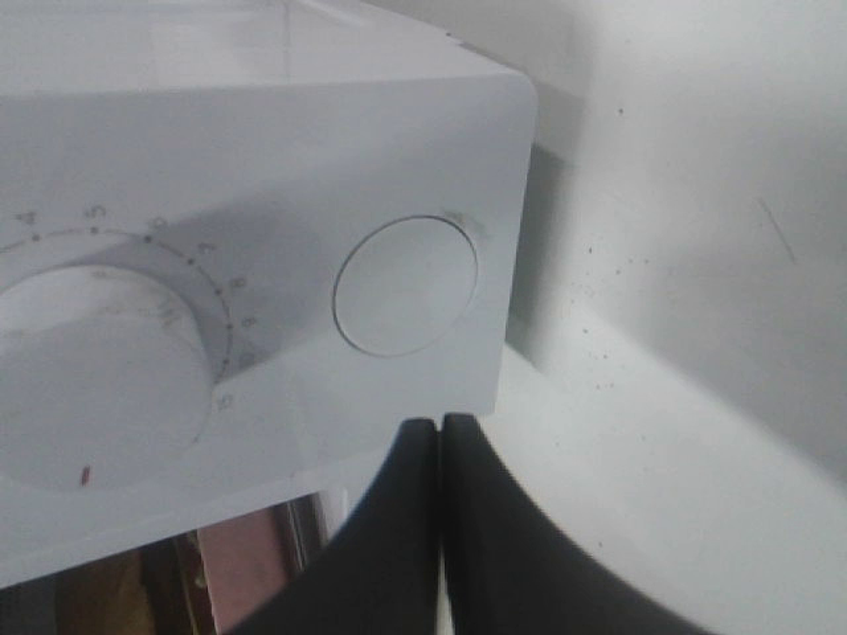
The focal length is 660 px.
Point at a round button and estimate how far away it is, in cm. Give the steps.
Position in the image: (404, 283)
Endpoints: (347, 343), (462, 228)
Size in pixels = √((462 - 347)² + (343 - 228)²) = 163 px
Real size ≈ 3.6 cm
Depth = focal length × real size / size in pixels = 660 × 3.6 / 163 = 14.6 cm
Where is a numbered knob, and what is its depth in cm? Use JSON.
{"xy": [99, 359], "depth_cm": 10.4}
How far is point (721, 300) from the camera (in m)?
0.128
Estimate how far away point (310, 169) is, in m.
0.123
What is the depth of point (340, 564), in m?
0.073
